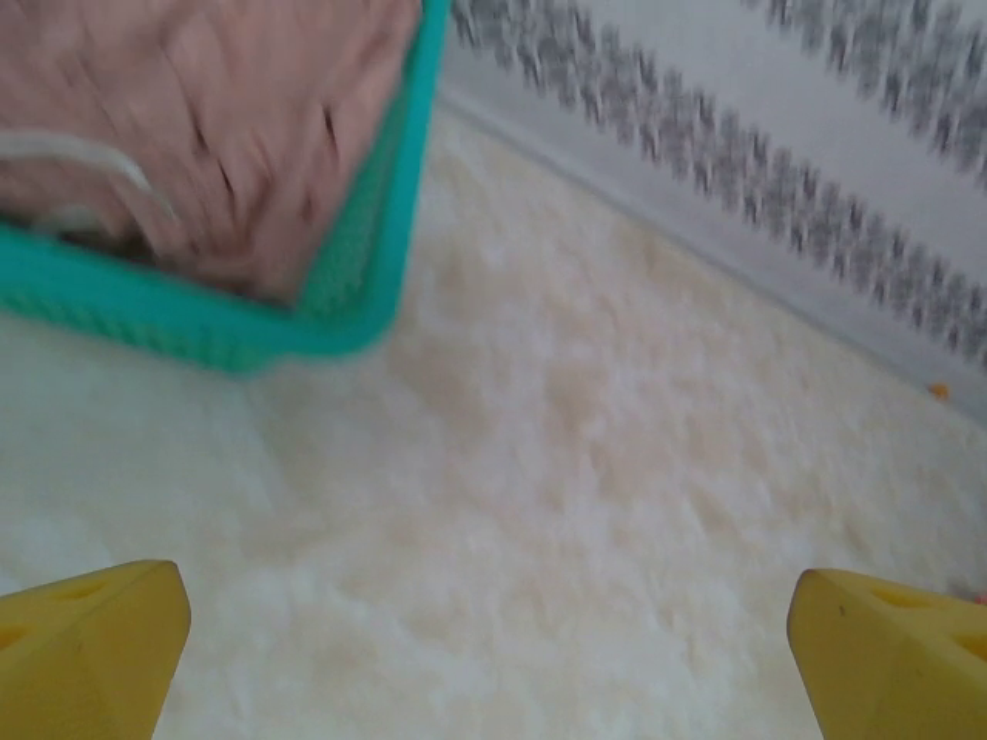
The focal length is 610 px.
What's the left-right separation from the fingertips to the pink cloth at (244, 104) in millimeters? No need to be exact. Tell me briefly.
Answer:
About 125 millimeters left.
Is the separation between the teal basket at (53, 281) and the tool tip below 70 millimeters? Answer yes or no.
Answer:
No
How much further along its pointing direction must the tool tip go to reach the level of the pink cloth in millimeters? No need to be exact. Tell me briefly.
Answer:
267 millimeters in the pointing direction.
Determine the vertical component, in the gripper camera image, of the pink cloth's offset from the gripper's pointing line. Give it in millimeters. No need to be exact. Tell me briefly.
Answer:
Looks like 61 millimeters up.
